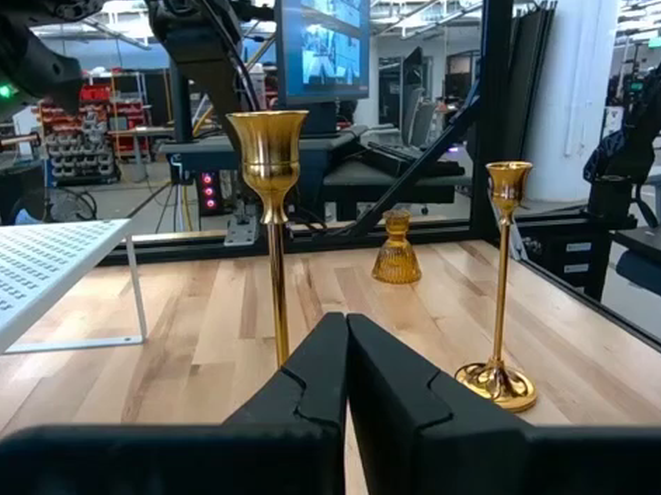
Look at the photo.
(1) Which is the more faraway one, pixel 390,403 or pixel 125,358? Answer in a sentence.
Solution: That would be pixel 125,358.
(2) Give an estimate of the distance between pixel 441,403 and pixel 51,351. Answer in cm. No need to be exact. Tell me briefly.
Solution: ~55 centimeters
(3) How far apart, point to point, are pixel 581,90 and pixel 390,403? Answer in cm. No need to be exact. Tell me briefly.
Solution: Somewhere around 421 centimeters.
(4) What's the difference between how far pixel 490,48 is and how far pixel 649,408 is from the camera? Answer in cm. No need to be exact. Tell me briefly.
Solution: By about 32 centimeters.
(5) Estimate the distance between the camera and pixel 51,351. Answer in cm. No need to be exact. Tell me briefly.
Solution: Estimated at 49 centimeters.
